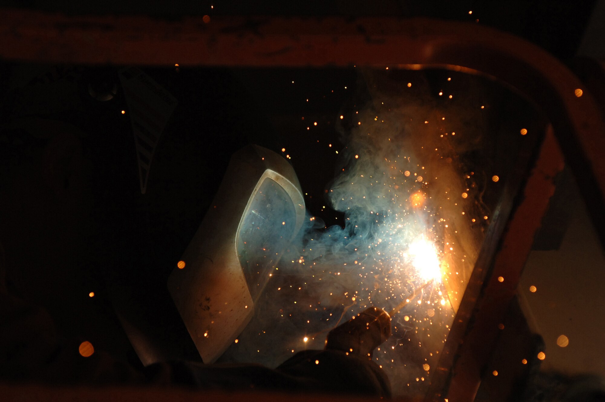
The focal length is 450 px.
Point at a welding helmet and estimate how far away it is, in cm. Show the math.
Location: (236, 248)
Opposite edges: (196, 347), (276, 154)
Size in the image = √((276 - 196)² + (347 - 154)²) = 209 px
True size ≈ 31.0 cm
Distance from the camera = focal length × true size / size in the image = 450 × 31.0 / 209 = 66.7 cm
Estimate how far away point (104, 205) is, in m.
0.607
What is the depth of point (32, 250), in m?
0.554
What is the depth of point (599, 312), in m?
0.564
